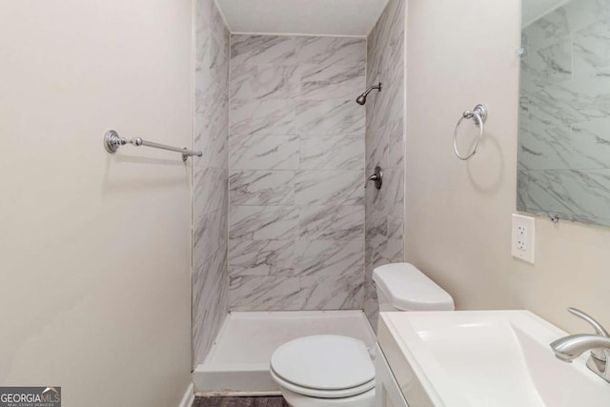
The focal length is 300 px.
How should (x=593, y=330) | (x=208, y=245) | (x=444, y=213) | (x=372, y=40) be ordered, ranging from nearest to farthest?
(x=593, y=330) → (x=444, y=213) → (x=208, y=245) → (x=372, y=40)

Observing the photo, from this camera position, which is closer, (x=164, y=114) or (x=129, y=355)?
(x=129, y=355)

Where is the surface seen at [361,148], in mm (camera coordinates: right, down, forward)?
(477, -465, 2561)

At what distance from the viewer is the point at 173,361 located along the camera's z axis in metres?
1.44

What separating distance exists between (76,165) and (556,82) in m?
1.22

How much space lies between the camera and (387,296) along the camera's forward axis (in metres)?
1.21

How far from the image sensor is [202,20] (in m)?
1.77

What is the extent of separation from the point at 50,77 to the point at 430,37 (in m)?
1.43

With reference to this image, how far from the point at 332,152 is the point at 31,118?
6.85 feet

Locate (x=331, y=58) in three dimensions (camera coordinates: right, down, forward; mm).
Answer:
(217, -1202, 2527)

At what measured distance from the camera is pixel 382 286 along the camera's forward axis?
4.18 ft

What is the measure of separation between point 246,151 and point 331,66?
100cm

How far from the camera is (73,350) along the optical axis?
0.78 meters

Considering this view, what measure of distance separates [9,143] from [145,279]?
675 millimetres

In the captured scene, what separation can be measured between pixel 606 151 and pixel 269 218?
2.15 metres

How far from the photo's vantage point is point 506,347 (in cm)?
73

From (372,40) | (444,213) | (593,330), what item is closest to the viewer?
(593,330)

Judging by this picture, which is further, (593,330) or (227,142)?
(227,142)

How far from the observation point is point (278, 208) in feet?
8.38

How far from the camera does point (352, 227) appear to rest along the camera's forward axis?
2.58 meters

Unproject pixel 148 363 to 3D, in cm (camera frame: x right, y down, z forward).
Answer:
(-60, 62, 117)

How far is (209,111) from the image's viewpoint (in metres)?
1.92

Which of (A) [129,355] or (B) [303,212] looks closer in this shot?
(A) [129,355]
